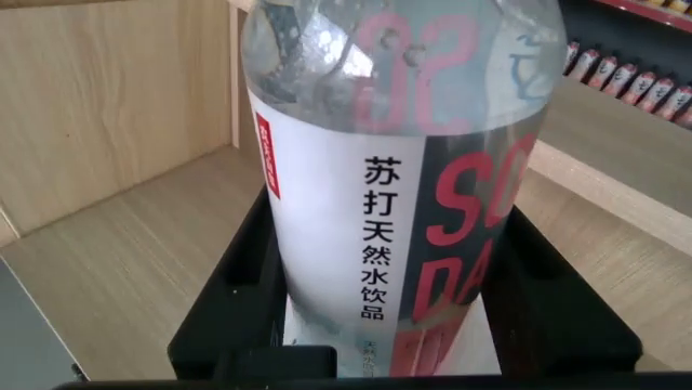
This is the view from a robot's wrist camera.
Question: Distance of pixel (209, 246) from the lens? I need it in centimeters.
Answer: Estimated at 44.5 cm.

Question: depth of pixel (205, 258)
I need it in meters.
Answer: Roughly 0.432 m from the viewpoint.

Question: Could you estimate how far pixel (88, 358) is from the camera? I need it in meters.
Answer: 0.327 m.

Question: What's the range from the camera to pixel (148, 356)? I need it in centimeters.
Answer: The depth is 33.9 cm.

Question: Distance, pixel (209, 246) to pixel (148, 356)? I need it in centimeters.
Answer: roughly 14.2 cm

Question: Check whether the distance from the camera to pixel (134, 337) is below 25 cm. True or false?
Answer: False

